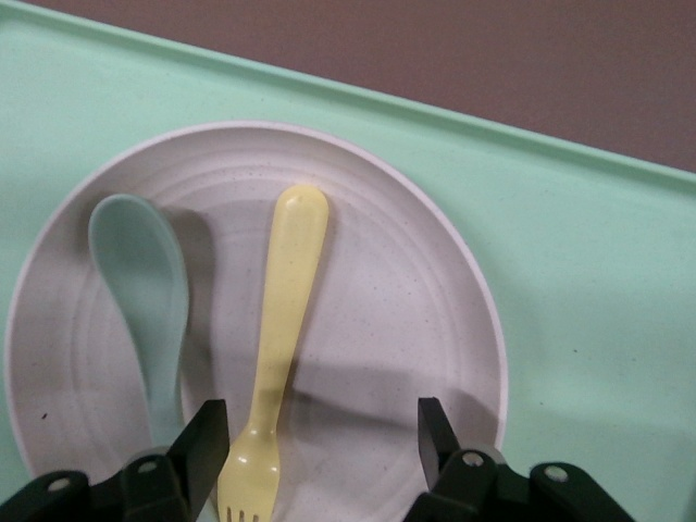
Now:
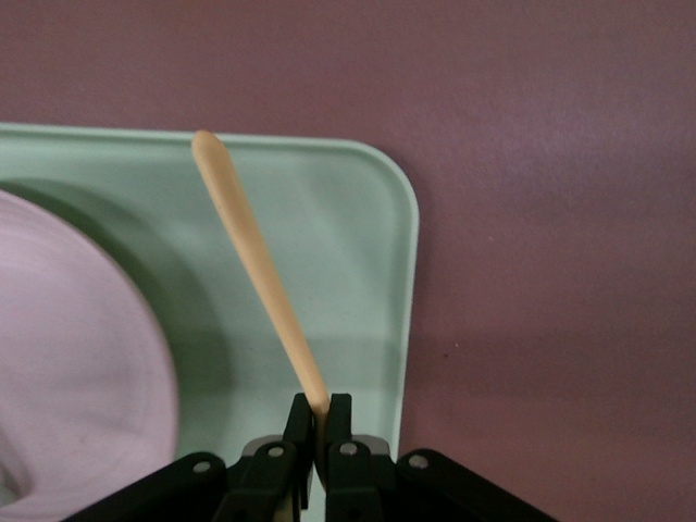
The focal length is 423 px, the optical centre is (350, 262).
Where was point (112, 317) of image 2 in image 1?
[394, 329]
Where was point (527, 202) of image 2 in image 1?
out of view
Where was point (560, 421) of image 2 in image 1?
out of view
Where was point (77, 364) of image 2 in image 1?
[328, 376]
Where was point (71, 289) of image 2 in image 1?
[356, 286]
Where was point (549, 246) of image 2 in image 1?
out of view
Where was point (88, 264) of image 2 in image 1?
[389, 262]
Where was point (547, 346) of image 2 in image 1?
out of view
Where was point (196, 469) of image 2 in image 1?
on the gripper
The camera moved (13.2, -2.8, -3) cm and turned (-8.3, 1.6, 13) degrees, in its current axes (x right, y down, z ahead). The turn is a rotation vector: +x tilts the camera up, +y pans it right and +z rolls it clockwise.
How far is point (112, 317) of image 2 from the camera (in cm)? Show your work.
Match in image 1: (394, 329)
Lens distortion: small
Corrected for the turn = (394, 329) rotated by (8.3, -1.6, -13) degrees = (389, 257)
Parallax in x = 389 - 112 = 277 px
Pixels from centre = 389 - 350 = 39 px
Depth = (focal length * move right - pixels from centre * move ahead) / parallax = (423 * 13.2 - 39 * (-3)) / 277 = (5583.6 - (-117)) / 277 = 5700.6 / 277 = 20.6 cm
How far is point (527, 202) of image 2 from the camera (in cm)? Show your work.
Match in image 1: out of view, so can't triangulate
Depth ≈ 18.9 cm
